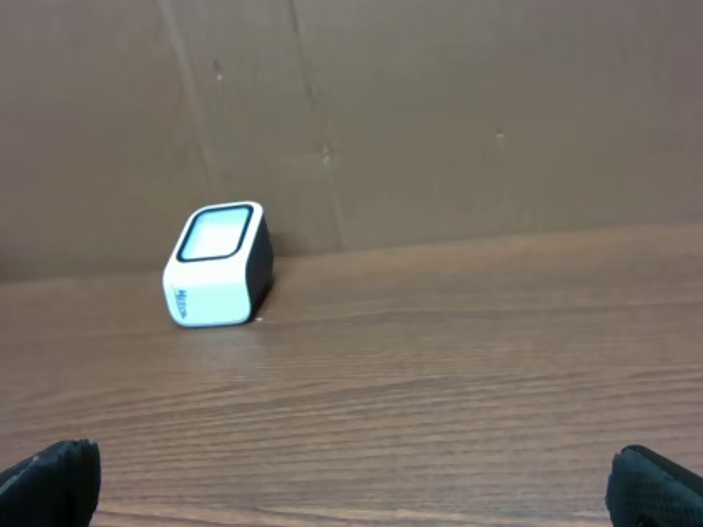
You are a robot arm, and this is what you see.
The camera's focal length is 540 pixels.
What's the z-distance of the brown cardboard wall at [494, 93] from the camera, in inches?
21.7
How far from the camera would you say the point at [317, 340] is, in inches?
19.0
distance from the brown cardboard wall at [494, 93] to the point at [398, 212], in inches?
6.5
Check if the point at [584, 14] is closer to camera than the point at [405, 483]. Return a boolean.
False
